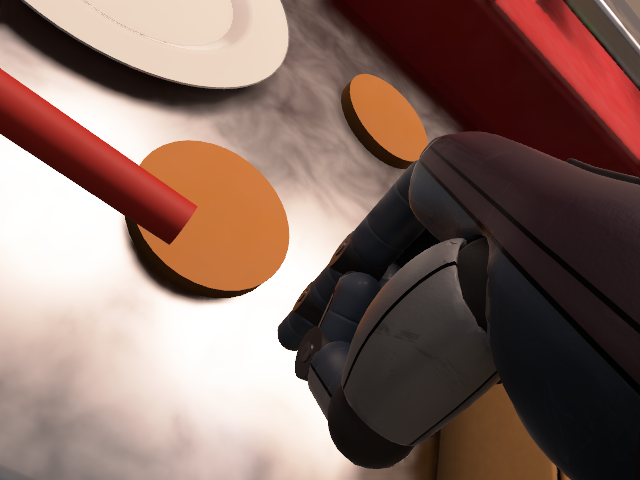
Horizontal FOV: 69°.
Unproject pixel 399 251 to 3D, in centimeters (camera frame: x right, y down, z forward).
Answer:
(2.2, 0.3, 12.9)

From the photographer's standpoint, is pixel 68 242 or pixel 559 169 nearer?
pixel 559 169

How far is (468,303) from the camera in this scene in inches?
2.97

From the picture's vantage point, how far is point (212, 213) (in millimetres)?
295

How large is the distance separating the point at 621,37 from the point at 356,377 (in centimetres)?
62.7

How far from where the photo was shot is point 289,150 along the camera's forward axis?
0.389 meters

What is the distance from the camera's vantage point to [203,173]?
30.5 cm

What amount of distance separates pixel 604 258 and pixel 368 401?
0.047 metres

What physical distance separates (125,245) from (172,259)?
1.10 inches

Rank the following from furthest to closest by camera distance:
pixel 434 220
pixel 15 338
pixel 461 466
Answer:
pixel 461 466, pixel 15 338, pixel 434 220

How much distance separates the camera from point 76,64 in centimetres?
30.0

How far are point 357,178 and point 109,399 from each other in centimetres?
27.8

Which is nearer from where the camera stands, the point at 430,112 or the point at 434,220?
the point at 434,220

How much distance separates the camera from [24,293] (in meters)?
0.224

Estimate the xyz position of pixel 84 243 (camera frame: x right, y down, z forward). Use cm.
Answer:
(-12.6, 0.2, 25.2)

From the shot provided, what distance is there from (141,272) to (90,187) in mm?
130

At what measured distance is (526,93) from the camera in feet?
2.184

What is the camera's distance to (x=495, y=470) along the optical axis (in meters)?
0.288

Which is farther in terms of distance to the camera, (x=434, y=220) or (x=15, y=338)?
(x=15, y=338)

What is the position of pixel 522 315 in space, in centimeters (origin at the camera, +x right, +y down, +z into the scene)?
(2.7, 1.0, 6.2)

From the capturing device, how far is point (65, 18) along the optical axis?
0.949ft

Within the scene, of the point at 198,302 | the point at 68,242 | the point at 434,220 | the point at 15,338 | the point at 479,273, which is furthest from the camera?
the point at 198,302

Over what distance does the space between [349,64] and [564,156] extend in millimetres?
402
